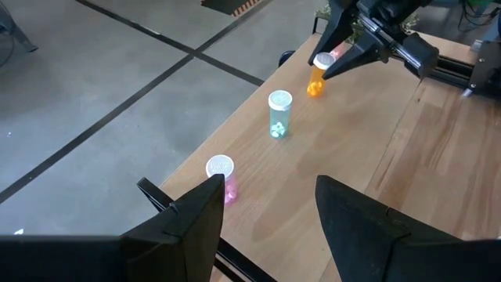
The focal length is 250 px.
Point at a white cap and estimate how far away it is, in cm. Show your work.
Position in the image: (280, 97)
Endpoints: (268, 100), (291, 100)
Apparent span = 291 − 268 = 23 px
Physical span ≈ 2.5 cm
Distance from the camera = focal length × physical span ÷ apparent span = 250 × 2.5 ÷ 23 = 27.2 cm
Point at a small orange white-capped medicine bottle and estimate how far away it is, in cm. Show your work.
Position in the image: (324, 59)
Endpoints: (310, 96), (327, 52)
Apparent span = √((327 − 310)² + (96 − 52)²) = 47 px
Physical span ≈ 6.4 cm
Distance from the camera = focal length × physical span ÷ apparent span = 250 × 6.4 ÷ 47 = 34.0 cm
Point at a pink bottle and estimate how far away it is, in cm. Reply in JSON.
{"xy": [220, 164], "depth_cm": 23.6}
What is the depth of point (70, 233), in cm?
127.7
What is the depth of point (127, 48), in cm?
217.7
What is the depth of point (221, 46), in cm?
213.5
